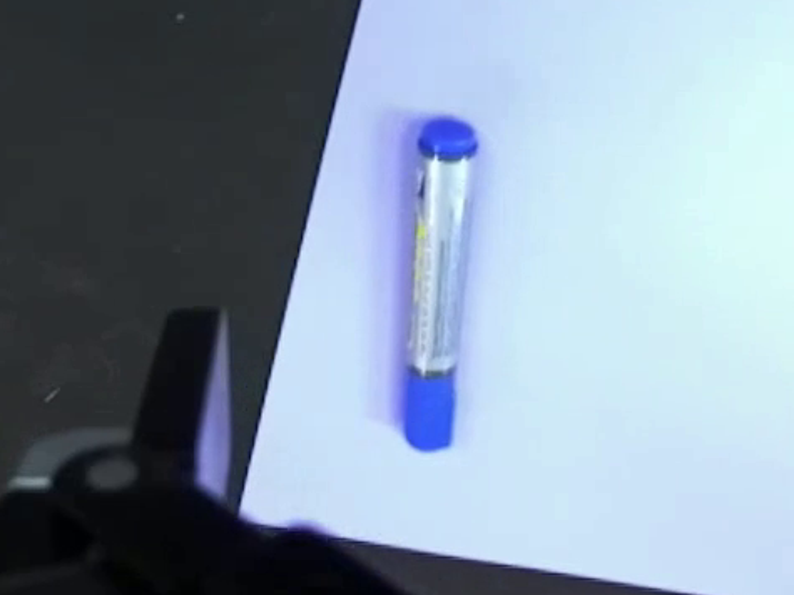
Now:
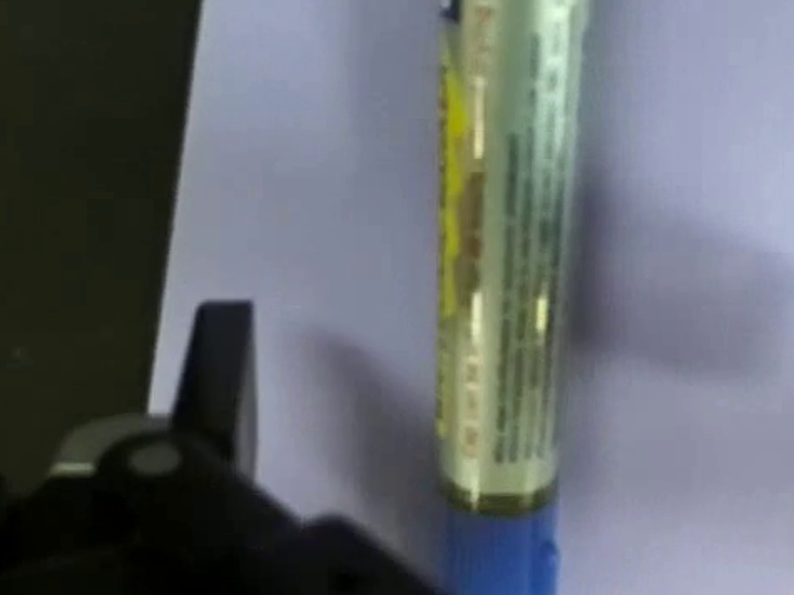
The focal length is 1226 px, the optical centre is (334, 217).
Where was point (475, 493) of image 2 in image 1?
[422, 370]
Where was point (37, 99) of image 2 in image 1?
[246, 212]
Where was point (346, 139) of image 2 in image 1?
[374, 230]
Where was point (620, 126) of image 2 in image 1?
[485, 228]
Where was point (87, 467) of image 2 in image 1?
on the gripper
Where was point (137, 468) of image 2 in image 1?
on the gripper
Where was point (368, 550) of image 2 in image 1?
on the gripper
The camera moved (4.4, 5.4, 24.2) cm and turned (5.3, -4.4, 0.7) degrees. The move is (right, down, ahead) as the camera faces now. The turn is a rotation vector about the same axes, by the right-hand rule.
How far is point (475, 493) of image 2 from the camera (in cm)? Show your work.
In image 1: (422, 370)
Lens distortion: small
Without the rotation = (422, 370) rotated by (-5.3, 4.4, -0.7) degrees = (522, 487)
Disparity in x = 522 - 475 = 47 px
Pixels from centre = 522 - 334 = 188 px
Depth = (focal length × move right - pixels from centre × move ahead) / disparity = (1226 × 4.4 - 188 × 24.2) / 47 = (5394.4 - 4549.6) / 47 = 844.8 / 47 = 18.0 cm
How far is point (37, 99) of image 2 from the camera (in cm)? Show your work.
In image 1: (246, 212)
Lens distortion: small
Without the rotation = (246, 212) rotated by (-5.3, 4.4, -0.7) degrees = (341, 326)
Disparity in x = 341 - 37 = 304 px
Pixels from centre = 341 - 334 = 7 px
Depth = (focal length × move right - pixels from centre × move ahead) / disparity = (1226 × 4.4 - 7 × 24.2) / 304 = (5394.4 - 169.4) / 304 = 5225 / 304 = 17.2 cm
